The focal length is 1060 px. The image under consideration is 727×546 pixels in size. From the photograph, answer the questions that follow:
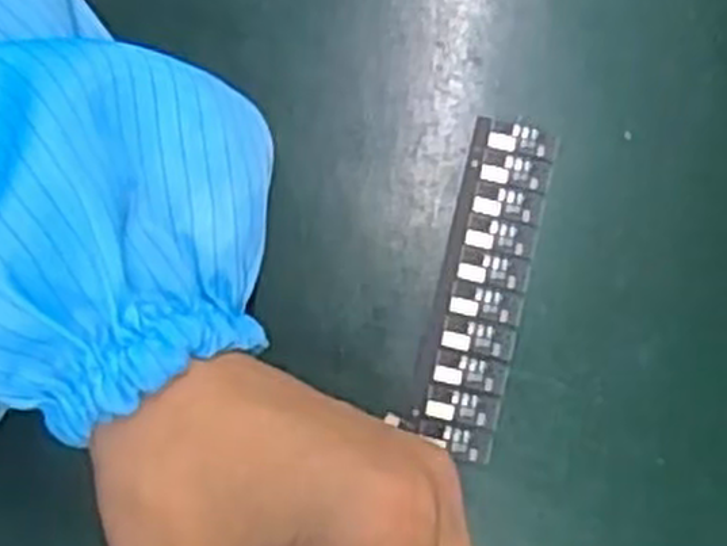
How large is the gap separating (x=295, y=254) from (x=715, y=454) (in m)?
0.13

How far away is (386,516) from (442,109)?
0.14 metres

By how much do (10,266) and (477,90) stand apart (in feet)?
0.50

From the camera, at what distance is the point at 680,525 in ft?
0.97

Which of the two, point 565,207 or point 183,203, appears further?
point 565,207

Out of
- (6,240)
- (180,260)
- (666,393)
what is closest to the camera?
(6,240)

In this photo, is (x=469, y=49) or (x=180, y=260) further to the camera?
(x=469, y=49)

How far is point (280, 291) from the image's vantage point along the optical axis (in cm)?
31.1

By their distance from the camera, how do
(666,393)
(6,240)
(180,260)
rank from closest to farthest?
(6,240), (180,260), (666,393)

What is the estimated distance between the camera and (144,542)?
237mm

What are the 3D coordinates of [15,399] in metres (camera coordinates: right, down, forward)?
(-0.078, 0.028, 0.239)

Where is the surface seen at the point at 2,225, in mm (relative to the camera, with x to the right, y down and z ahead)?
(-78, -10, 229)

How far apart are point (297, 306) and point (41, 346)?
0.299ft

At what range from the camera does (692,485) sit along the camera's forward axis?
0.982 feet

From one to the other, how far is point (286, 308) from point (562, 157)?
0.09 m

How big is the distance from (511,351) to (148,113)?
0.12 metres

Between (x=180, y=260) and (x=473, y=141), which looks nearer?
(x=180, y=260)

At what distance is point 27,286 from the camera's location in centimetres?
23.2

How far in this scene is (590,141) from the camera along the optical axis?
1.045 ft

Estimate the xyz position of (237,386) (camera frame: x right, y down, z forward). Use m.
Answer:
(-0.029, 0.026, 0.243)

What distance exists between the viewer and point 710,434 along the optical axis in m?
0.30

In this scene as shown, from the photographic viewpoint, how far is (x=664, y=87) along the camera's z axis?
32.4 cm

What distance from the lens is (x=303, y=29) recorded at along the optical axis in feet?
1.06
